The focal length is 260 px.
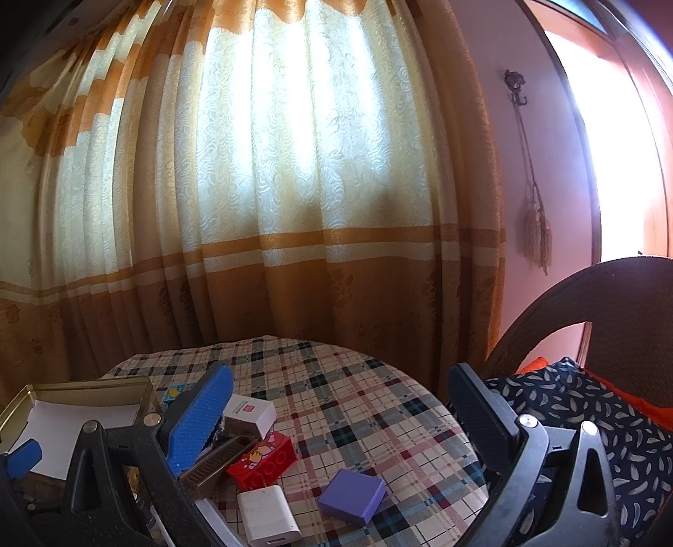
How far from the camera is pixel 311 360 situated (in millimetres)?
377

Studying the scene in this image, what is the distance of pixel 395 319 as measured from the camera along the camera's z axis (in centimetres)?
56.7

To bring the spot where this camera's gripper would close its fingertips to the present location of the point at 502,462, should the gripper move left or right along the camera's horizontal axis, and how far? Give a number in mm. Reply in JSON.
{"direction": "right", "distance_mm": 49}

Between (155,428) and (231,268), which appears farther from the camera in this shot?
(231,268)

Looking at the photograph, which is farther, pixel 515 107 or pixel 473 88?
pixel 515 107

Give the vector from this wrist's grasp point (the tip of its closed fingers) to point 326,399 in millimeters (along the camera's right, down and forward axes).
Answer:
(-16, 93, 159)

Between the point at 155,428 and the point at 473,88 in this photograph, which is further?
the point at 473,88

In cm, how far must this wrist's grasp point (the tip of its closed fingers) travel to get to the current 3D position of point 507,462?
9.3

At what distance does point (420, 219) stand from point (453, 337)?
0.766 ft

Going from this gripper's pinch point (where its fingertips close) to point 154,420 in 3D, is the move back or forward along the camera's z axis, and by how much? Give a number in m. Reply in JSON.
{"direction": "back", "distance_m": 0.069}

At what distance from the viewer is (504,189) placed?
0.521 metres

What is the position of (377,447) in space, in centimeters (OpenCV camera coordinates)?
(3.4, 14.3, 20.2)

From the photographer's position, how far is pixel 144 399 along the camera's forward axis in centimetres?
21.2

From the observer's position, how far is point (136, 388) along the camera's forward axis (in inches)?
9.81

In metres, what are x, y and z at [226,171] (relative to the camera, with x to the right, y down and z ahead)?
(-0.262, -0.277, 0.515)

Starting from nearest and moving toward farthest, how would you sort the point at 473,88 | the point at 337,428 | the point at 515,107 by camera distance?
the point at 337,428 < the point at 473,88 < the point at 515,107

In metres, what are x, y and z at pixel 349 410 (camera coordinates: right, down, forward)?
(0.011, 0.133, 0.262)

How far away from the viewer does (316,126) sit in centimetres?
45.3

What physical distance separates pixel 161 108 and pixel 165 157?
176mm

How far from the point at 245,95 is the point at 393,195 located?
0.442 metres

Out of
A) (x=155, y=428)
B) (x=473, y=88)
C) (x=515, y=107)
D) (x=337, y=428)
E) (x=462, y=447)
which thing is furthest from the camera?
(x=515, y=107)

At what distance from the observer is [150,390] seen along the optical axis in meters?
0.242

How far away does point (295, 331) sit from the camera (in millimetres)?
553

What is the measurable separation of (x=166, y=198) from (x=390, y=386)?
671 millimetres

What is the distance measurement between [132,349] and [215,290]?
48.1 cm

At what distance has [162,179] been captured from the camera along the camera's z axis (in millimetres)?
519

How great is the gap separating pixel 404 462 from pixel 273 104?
666mm
